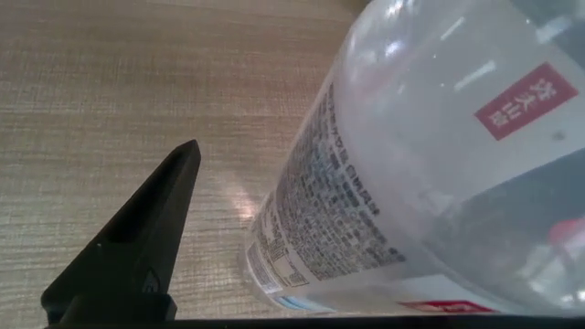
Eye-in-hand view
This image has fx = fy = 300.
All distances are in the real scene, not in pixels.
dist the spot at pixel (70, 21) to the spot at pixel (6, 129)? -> 8.9 centimetres
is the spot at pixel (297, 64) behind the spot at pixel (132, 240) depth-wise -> yes
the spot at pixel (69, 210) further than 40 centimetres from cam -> no
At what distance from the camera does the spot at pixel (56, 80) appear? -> 18.1 centimetres
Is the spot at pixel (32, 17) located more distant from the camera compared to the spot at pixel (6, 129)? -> yes
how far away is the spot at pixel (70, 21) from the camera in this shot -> 20.1 centimetres
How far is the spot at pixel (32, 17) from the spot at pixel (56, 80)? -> 5.6 centimetres
